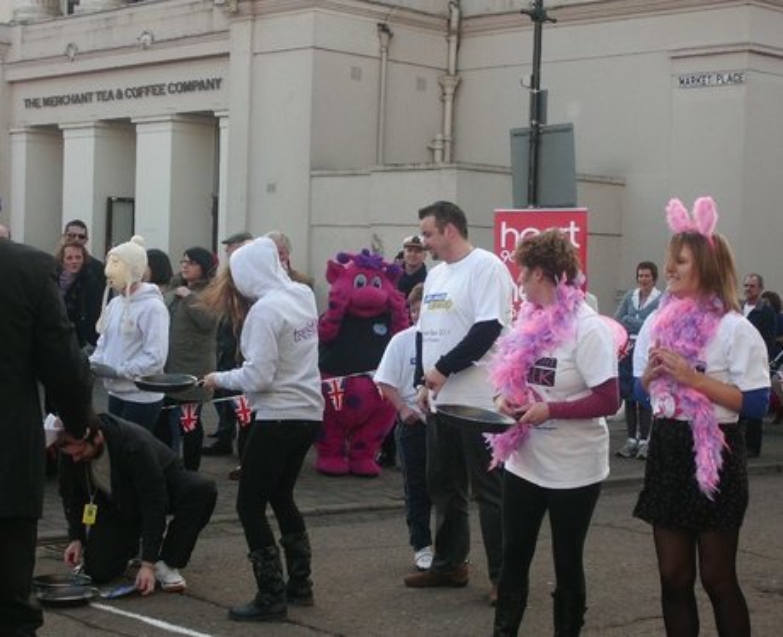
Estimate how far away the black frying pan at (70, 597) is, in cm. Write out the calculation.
Edge pixels: (36, 596), (97, 594)
Actual size ≈ 29.7 cm
Apparent size = √((97 - 36)² + (596 - 594)²) = 61 px
Focal length ≈ 1390 px
Distance = focal length · actual size / apparent size = 1390 · 29.7 / 61 = 676.8 cm
